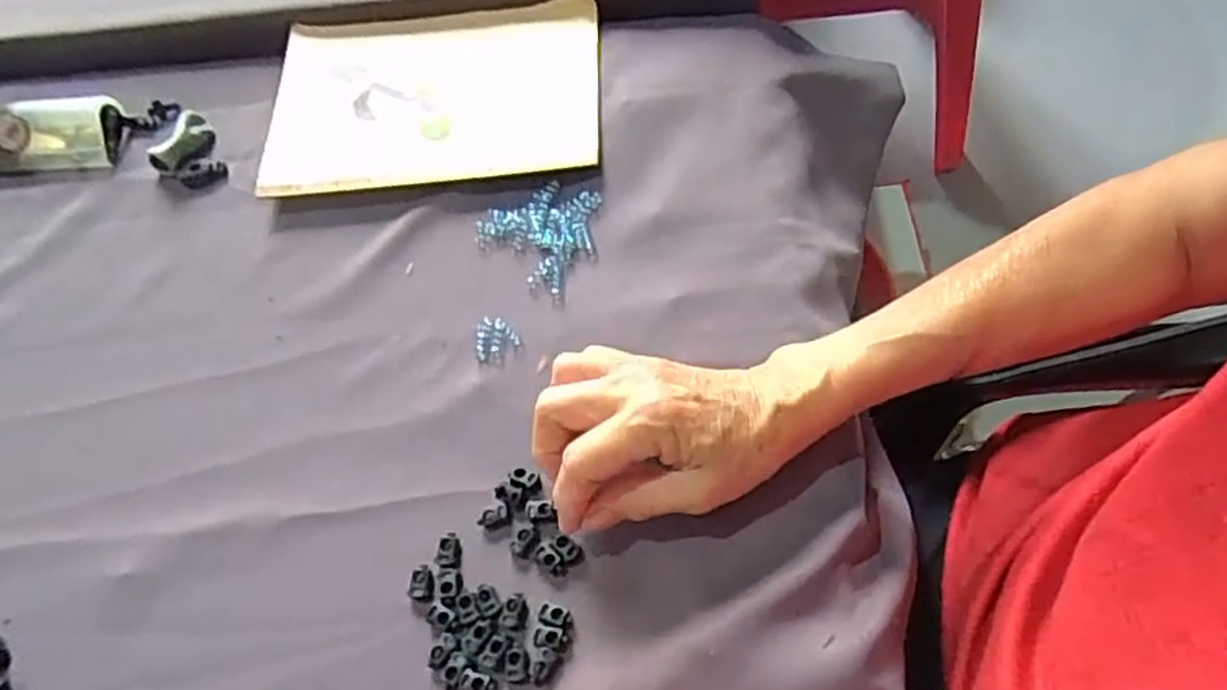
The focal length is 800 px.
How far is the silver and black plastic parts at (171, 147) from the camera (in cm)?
50.8
